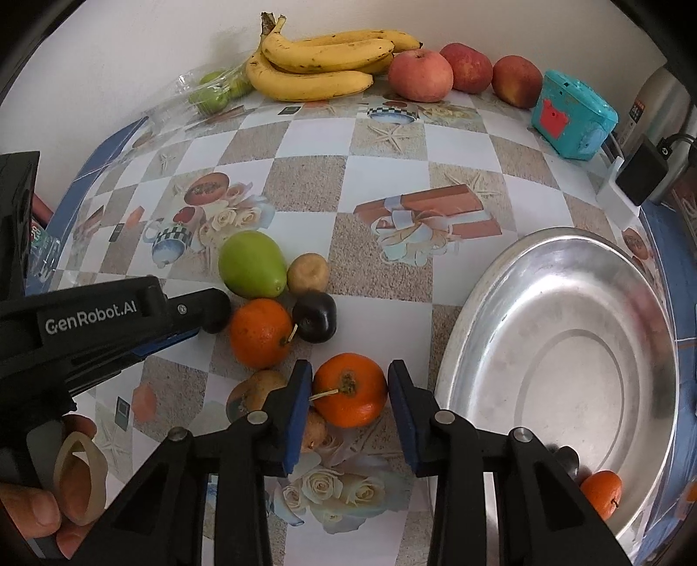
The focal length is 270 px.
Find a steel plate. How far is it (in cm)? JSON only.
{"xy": [562, 346], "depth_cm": 13.1}
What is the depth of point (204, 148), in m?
0.24
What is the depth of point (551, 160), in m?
0.19
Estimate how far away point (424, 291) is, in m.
0.15
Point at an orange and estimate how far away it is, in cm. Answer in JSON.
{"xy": [262, 327], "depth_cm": 12.5}
